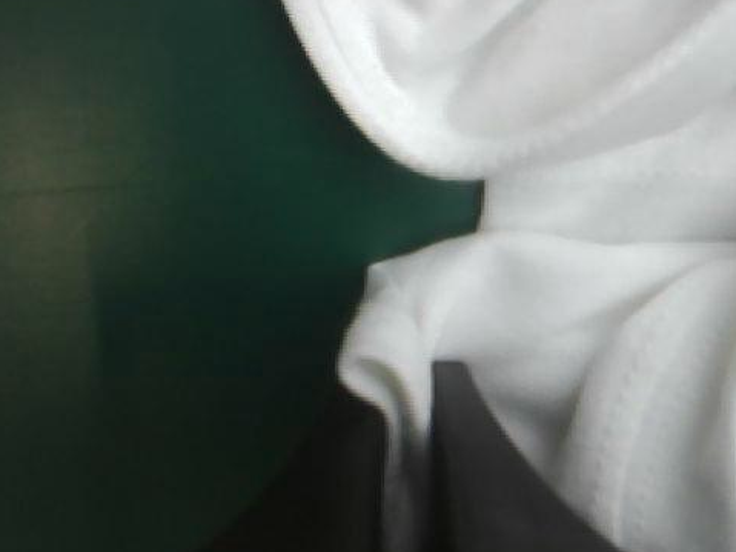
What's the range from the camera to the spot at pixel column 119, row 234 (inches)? 5.0
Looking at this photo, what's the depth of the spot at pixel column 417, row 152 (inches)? 4.5
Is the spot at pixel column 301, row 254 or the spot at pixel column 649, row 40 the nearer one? spot at pixel column 649, row 40
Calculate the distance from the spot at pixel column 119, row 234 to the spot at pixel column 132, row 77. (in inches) 1.0
